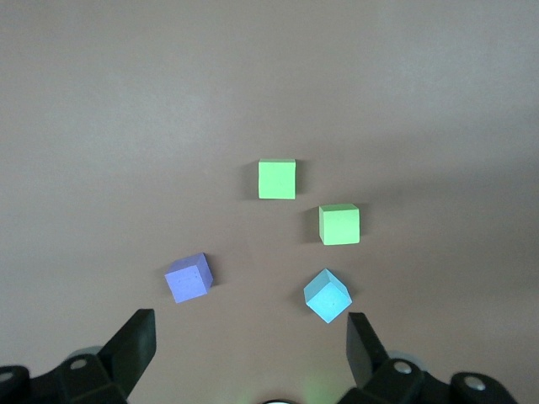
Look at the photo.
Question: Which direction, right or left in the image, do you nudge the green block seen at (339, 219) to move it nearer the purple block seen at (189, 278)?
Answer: left

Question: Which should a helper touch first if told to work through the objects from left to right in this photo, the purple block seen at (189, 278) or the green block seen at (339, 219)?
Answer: the purple block

